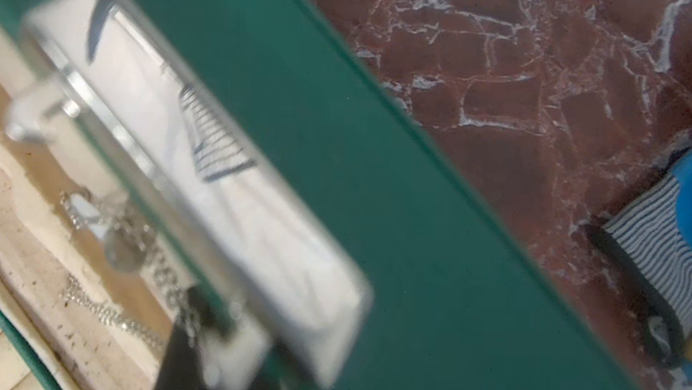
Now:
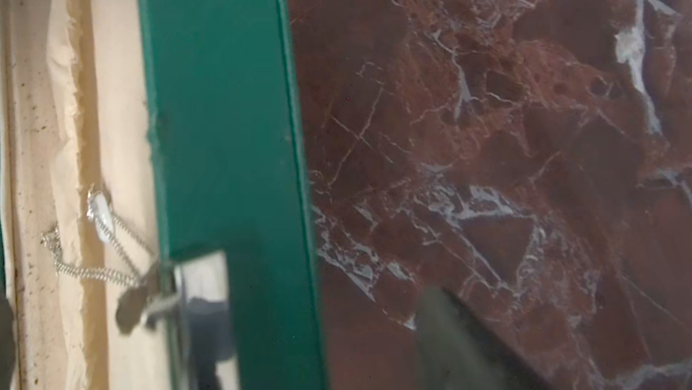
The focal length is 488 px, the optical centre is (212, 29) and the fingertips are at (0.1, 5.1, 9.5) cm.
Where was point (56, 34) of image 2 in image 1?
out of view
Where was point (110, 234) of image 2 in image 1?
[108, 223]
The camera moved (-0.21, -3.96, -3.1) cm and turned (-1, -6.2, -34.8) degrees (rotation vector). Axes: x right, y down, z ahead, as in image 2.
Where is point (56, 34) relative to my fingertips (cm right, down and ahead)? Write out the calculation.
Match in image 1: out of view, so can't triangulate
Depth by eye ≈ 19.6 cm
Right of the camera = (x − centre x) × depth / focal length = (56 − 212) × 19.6 / 488 = -6.3 cm
Down from the camera = (y − centre y) × depth / focal length = (34 − 29) × 19.6 / 488 = 0.2 cm
Offset = (right, down, depth) − fingertips = (-6.3, 0.2, 19.6) − (0.1, 5.1, 9.5) = (-6.4, -4.9, 10.1) cm
Between the fingers? no
